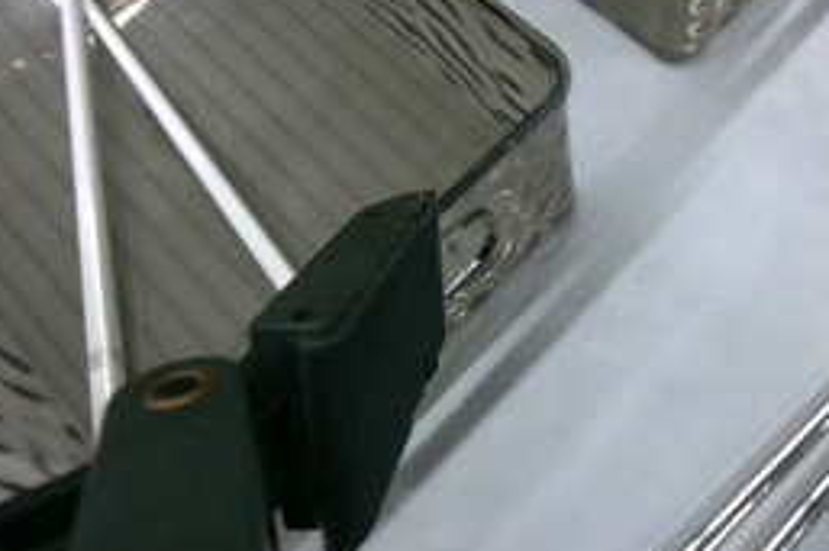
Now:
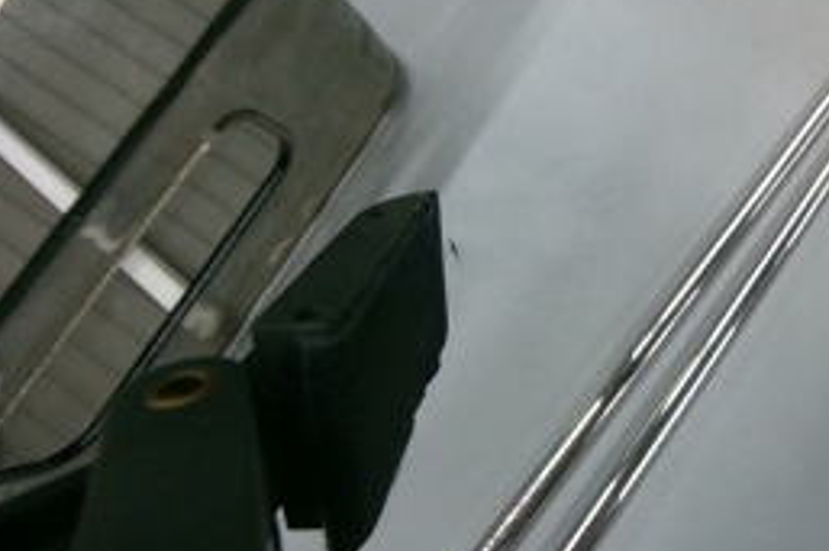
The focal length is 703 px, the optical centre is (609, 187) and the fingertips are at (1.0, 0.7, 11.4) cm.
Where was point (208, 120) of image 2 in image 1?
[461, 217]
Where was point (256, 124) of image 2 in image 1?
[485, 222]
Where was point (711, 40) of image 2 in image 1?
out of view
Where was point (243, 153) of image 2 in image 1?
[467, 246]
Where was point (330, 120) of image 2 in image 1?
[522, 228]
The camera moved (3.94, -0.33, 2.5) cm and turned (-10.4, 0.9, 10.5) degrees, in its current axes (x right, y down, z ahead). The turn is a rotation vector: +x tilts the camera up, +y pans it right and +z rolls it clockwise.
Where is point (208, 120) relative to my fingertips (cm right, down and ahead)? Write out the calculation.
Same point in image 1: (461, 217)
Lens distortion: small
Corrected for the turn = (461, 217) rotated by (10.4, -0.9, -10.5) degrees = (445, 117)
Disparity in x = 445 - 208 = 237 px
Pixels from centre = 445 - 609 = -164 px
Depth = (focal length * move right - pixels from centre * move ahead) / disparity = (703 * 3.94 - (-164) * 2.5) / 237 = (2769.82 - (-410)) / 237 = 3179.82 / 237 = 13.4 cm
Right of the camera = (x - centre x) * depth / focal length = (208 - 609) * 13.4 / 703 = -7.6 cm
Down from the camera = (y - centre y) * depth / focal length = (120 - 187) * 13.4 / 703 = -1.3 cm
From the fingertips = (right, down, depth) - fingertips = (-7.6, -1.3, 13.4) - (1.0, 0.7, 11.4) = (-8.6, -2.0, 2.0) cm
Is that point where the fingertips would close? no
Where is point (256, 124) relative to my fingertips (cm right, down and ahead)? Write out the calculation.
Same point in image 1: (485, 222)
Lens distortion: small
Corrected for the turn = (485, 222) rotated by (10.4, -0.9, -10.5) degrees = (470, 118)
Disparity in x = 470 - 256 = 214 px
Pixels from centre = 470 - 609 = -139 px
Depth = (focal length * move right - pixels from centre * move ahead) / disparity = (703 * 3.94 - (-139) * 2.5) / 214 = (2769.82 - (-347.5)) / 214 = 3117.32 / 214 = 14.6 cm
Right of the camera = (x - centre x) * depth / focal length = (256 - 609) * 14.6 / 703 = -7.3 cm
Down from the camera = (y - centre y) * depth / focal length = (124 - 187) * 14.6 / 703 = -1.3 cm
From the fingertips = (right, down, depth) - fingertips = (-7.3, -1.3, 14.6) - (1.0, 0.7, 11.4) = (-8.3, -2.0, 3.2) cm
Is that point where the fingertips would close? no
